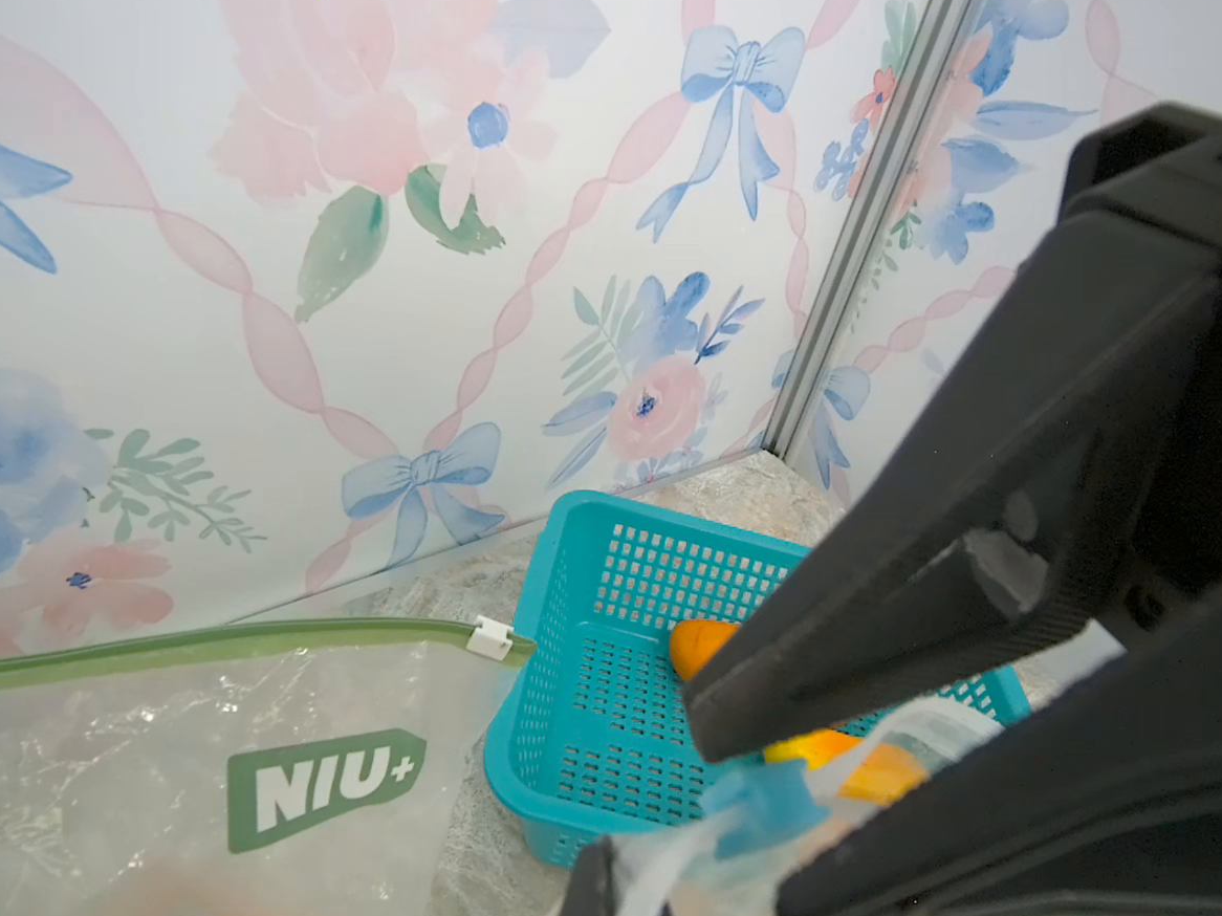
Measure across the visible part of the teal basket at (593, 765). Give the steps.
Real span ≈ 25.6 cm
Edges: (550, 864), (684, 516)
Span in pixels = √((684 - 550)² + (864 - 516)²) = 373 px
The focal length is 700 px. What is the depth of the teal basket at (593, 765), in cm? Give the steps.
Distance from the camera = focal length × real span / span in pixels = 700 × 25.6 / 373 = 48.0 cm
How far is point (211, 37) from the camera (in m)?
0.350
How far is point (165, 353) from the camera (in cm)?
41.0
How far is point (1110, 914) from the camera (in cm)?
7.7
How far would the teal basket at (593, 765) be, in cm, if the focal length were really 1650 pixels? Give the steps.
Distance from the camera = focal length × real span / span in pixels = 1650 × 25.6 / 373 = 113.2 cm
